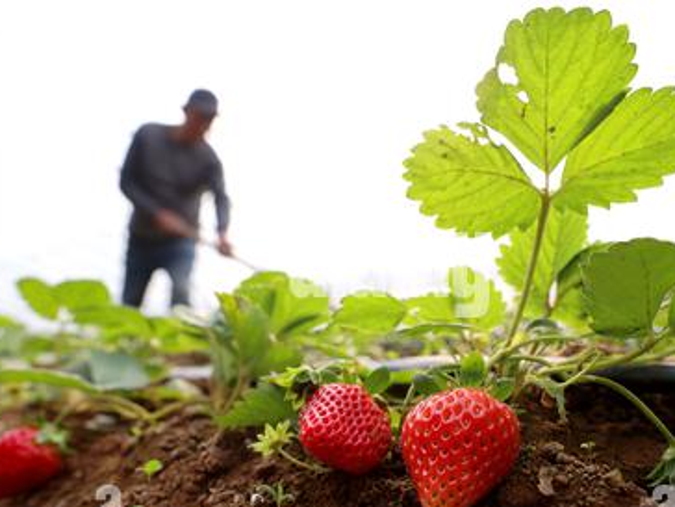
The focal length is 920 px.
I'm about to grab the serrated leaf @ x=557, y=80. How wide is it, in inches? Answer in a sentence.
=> In reality, the serrated leaf @ x=557, y=80 is 2.2 in wide.
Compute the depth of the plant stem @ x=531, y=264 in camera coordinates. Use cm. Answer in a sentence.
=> Relative to the camera, the plant stem @ x=531, y=264 sits at a depth of 35.3 cm.
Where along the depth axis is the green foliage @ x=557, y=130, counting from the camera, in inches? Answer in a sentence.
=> The camera sees the green foliage @ x=557, y=130 at a depth of 12.9 in.
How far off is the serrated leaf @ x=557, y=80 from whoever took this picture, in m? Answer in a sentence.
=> The camera is separated from the serrated leaf @ x=557, y=80 by 0.319 m.
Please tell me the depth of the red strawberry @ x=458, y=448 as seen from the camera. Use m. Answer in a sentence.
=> From where the picture was taken, the red strawberry @ x=458, y=448 is about 0.290 m away.
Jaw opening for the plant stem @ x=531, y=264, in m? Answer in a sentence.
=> The true width of the plant stem @ x=531, y=264 is 0.003 m.
